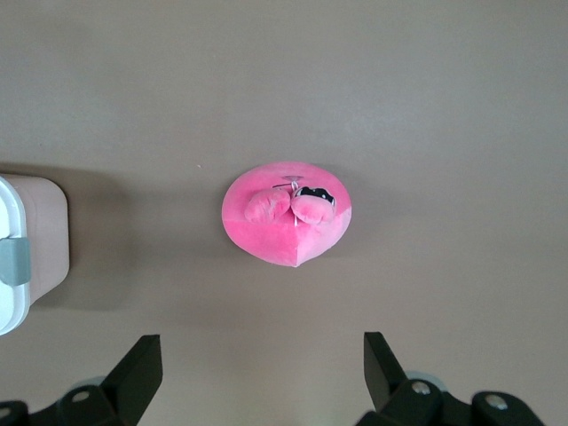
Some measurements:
<question>Is the arm lined up on the toy near [287, 210], give or take 0.8 inches? Answer in JSON.</question>
<answer>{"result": false}</answer>
<question>gripper pushed 20 inches where it points... still short of the toy near [287, 210]? Answer in JSON.</question>
<answer>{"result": false}</answer>
<question>What distance along the pointing axis separates the jaws from the grey clip in inches? No need to be exact. Answer in JSON.</question>
<answer>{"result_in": 11}</answer>
<question>Would you need to slide right to line up with the grey clip? Answer in JSON.</question>
<answer>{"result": false}</answer>
